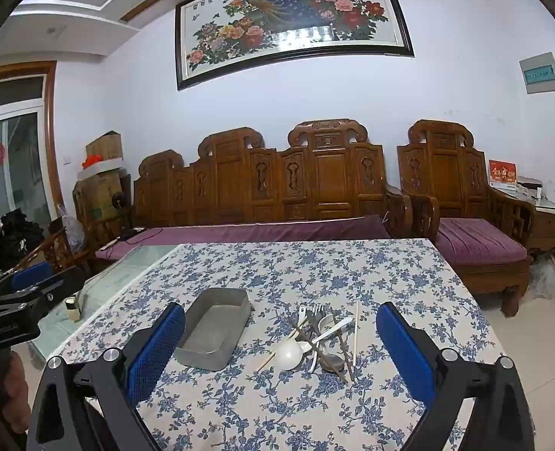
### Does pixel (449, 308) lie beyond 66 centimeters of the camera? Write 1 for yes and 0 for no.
0

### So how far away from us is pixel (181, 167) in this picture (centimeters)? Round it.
177 centimeters.

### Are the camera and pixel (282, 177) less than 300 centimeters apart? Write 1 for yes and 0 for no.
1

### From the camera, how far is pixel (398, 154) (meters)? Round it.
1.35 meters.

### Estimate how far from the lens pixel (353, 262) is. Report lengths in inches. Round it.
28 inches.

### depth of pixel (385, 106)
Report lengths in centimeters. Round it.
130 centimeters.

